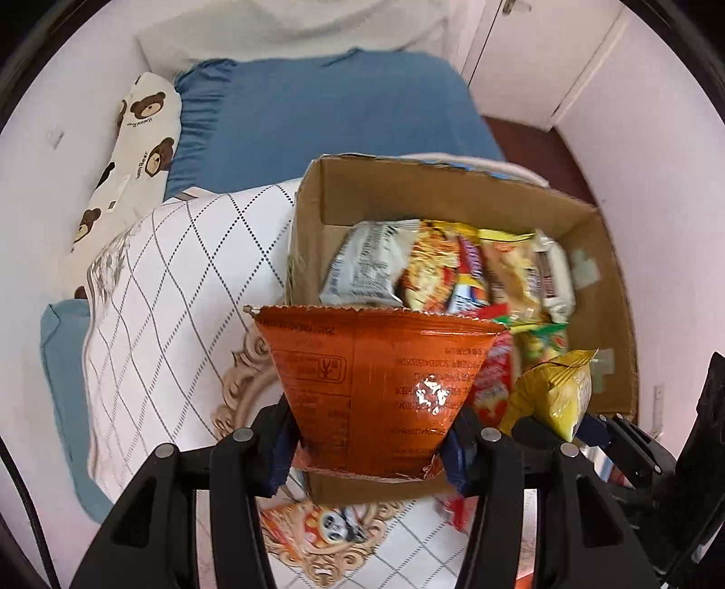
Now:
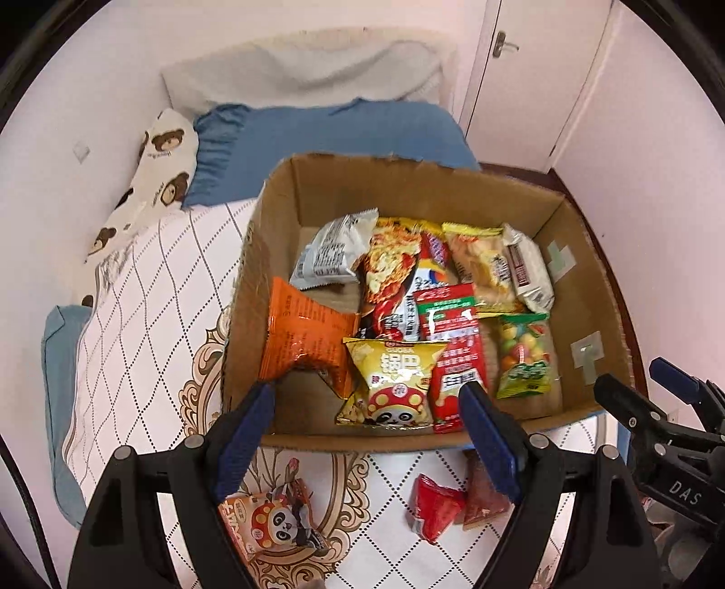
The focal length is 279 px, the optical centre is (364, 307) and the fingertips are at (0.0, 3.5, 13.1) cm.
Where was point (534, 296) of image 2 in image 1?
[559, 309]
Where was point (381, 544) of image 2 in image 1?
[413, 528]
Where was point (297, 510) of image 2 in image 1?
[343, 511]
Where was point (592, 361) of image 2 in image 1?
[601, 374]
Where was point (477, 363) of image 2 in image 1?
[507, 378]
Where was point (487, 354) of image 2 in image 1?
[514, 368]
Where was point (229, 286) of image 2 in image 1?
[250, 301]
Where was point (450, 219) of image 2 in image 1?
[486, 225]
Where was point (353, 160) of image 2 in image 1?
[394, 163]
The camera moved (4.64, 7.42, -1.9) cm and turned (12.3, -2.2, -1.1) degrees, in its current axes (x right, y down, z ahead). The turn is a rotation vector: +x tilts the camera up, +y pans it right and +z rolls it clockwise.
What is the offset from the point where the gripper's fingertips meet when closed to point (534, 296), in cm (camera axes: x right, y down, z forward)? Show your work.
In image 1: (559, 309)
Lens distortion: large, but it has little effect on this depth
Without the rotation = (559, 309) rotated by (-12.3, 2.2, 1.1) degrees = (580, 375)
Disparity in y = 375 - 296 = 79 px
Pixels from centre = 375 - 307 = 68 px
Depth = (focal length · move down - pixels from centre · move ahead) / disparity = (279 · 7.42 - 68 · (-1.9)) / 79 = (2070.18 - (-129.2)) / 79 = 2199.38 / 79 = 27.8 cm
Right of the camera ≈ 19.5 cm
Down from the camera ≈ -1.2 cm
From the fingertips = (right, down, depth) - fingertips = (19.5, -1.2, 27.8) - (0.0, 3.5, 13.1) = (19.5, -4.7, 14.7) cm
Between the fingers? no
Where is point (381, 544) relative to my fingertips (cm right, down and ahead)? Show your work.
In image 1: (413, 528)
Lens distortion: too large to triangulate
Estimated depth ≈ 21.1 cm
Right of the camera ≈ 1.7 cm
Down from the camera ≈ 24.7 cm
From the fingertips = (right, down, depth) - fingertips = (1.7, 24.7, 21.1) - (0.0, 3.5, 13.1) = (1.7, 21.2, 8.0) cm
Between the fingers? no
